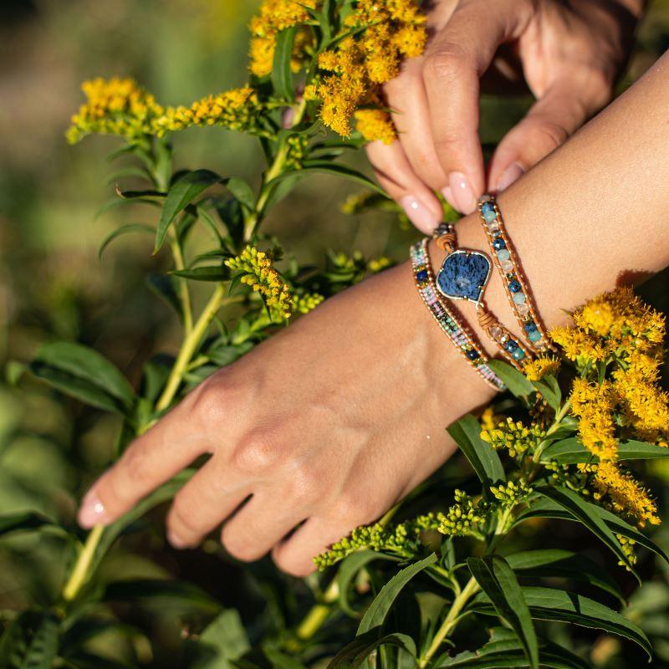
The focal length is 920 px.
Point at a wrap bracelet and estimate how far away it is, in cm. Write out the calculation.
Location: (512, 275)
Opposite edges: (483, 196), (542, 352)
Size in the image = sqrt((542 - 483)**2 + (352 - 196)**2) = 167 px
Real size ~ 6.1 cm
Depth = focal length * real size / size in the image = 920 * 6.1 / 167 = 33.6 cm
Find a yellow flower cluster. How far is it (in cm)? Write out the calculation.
Location: (151, 116)
Opposite edges: (73, 116), (258, 109)
Size in the image = sqrt((258 - 73)**2 + (116 - 109)**2) = 185 px
Real size ~ 7.2 cm
Depth = focal length * real size / size in the image = 920 * 7.2 / 185 = 35.8 cm
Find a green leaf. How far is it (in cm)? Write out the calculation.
Location: (572, 612)
Opposite edges: (477, 595), (647, 639)
Size in the image = sqrt((647 - 477)**2 + (639 - 595)**2) = 176 px
Real size ~ 5.9 cm
Depth = focal length * real size / size in the image = 920 * 5.9 / 176 = 30.8 cm
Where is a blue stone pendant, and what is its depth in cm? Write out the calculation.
Location: (464, 276)
Opposite edges: (441, 293), (488, 258)
Size in the image = sqrt((488 - 441)**2 + (293 - 258)**2) = 59 px
Real size ~ 2.2 cm
Depth = focal length * real size / size in the image = 920 * 2.2 / 59 = 34.3 cm
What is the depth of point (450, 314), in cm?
34.8
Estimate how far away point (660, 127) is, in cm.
31.7
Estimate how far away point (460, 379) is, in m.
0.359
